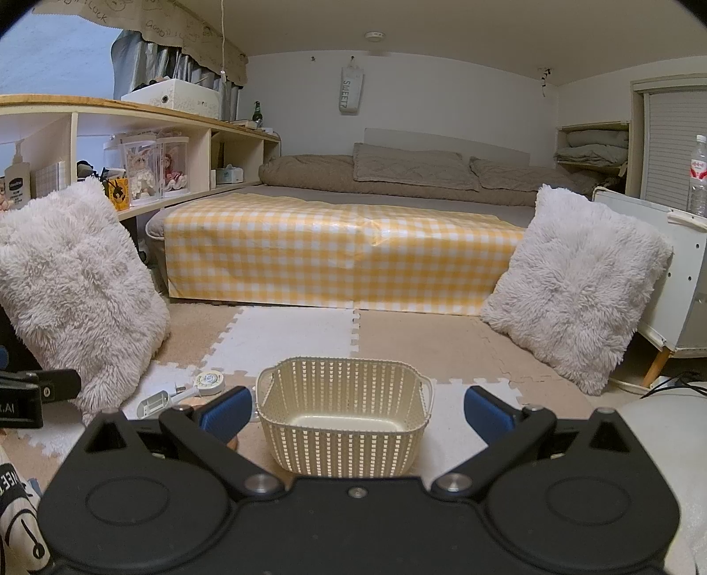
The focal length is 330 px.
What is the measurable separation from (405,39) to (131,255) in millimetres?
1928

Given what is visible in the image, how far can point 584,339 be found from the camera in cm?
51.3

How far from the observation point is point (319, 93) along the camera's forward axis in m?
1.81

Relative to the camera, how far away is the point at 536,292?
61.8 centimetres

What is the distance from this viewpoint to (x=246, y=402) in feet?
0.40

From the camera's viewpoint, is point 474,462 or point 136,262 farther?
point 136,262

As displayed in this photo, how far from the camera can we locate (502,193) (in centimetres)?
171.8

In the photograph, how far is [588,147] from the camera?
150.4 cm

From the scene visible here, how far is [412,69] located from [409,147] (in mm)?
565

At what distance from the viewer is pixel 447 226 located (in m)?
0.74

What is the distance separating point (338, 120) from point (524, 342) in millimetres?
1861

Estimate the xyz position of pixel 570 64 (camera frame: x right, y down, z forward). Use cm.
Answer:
(128.6, -148.8, 129.0)

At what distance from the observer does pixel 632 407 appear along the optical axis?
456mm

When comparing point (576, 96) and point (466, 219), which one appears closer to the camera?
point (466, 219)

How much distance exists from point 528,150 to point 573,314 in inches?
77.50

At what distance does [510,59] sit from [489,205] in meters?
1.05

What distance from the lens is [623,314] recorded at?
1.532ft

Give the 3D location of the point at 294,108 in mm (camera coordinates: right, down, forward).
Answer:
(-442, -1303, 1850)

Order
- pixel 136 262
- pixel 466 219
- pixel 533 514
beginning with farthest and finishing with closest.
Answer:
pixel 466 219
pixel 136 262
pixel 533 514

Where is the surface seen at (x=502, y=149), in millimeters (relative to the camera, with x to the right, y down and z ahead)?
(986, -1096, 1956)

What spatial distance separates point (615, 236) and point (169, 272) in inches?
40.86

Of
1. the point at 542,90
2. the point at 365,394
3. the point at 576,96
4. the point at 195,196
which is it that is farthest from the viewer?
the point at 542,90

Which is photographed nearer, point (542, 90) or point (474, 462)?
point (474, 462)
